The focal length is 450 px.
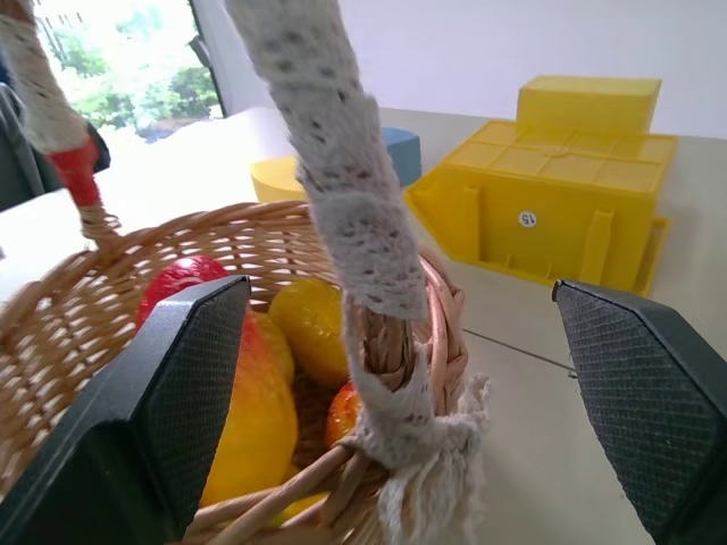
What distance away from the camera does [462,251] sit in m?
0.34

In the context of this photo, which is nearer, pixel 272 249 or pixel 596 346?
pixel 596 346

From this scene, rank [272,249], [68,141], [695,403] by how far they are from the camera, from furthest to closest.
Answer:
1. [272,249]
2. [68,141]
3. [695,403]

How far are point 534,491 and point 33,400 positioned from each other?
0.22m

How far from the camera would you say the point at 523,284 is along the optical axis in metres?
0.30

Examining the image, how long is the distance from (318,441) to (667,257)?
10.22 inches

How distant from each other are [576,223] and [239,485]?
239 mm

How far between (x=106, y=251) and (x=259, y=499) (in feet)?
0.58

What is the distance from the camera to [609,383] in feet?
0.26

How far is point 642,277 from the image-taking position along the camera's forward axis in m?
0.29

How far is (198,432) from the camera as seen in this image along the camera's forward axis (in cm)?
7.2

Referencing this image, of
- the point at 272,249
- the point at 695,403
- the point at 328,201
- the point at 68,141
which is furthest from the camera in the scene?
the point at 272,249

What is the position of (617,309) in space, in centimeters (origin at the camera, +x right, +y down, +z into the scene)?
(4.5, 0.7, 7.8)

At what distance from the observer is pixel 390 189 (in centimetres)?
8.5

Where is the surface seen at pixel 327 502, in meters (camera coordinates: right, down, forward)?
(-0.007, 0.054, 0.104)

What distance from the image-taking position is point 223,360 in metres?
0.08

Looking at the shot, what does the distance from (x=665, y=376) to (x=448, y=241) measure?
282 mm

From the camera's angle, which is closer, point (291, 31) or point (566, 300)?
point (291, 31)

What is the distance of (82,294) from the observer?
22.4 cm

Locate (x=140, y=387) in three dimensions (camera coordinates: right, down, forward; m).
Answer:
(-0.029, 0.015, 0.059)

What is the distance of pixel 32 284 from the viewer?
0.20m

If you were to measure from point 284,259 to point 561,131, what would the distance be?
0.23 metres

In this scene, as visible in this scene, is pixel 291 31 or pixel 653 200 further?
pixel 653 200
